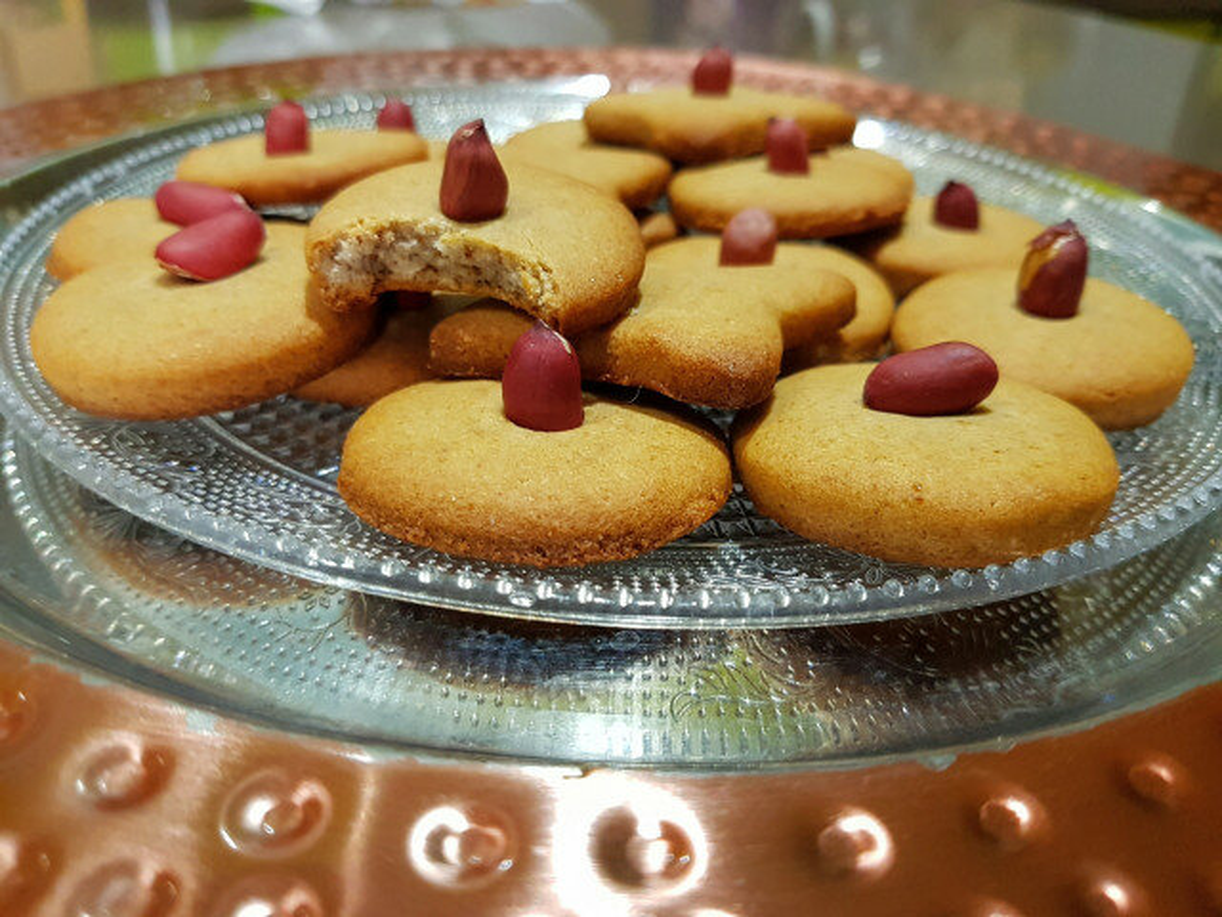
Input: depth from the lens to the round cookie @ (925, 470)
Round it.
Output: 18 cm
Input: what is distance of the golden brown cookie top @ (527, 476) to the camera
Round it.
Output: 17 cm
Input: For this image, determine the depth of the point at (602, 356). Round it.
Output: 19 cm
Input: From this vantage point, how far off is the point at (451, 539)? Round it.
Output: 17 cm
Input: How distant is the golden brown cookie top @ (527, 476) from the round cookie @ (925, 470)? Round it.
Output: 5 cm
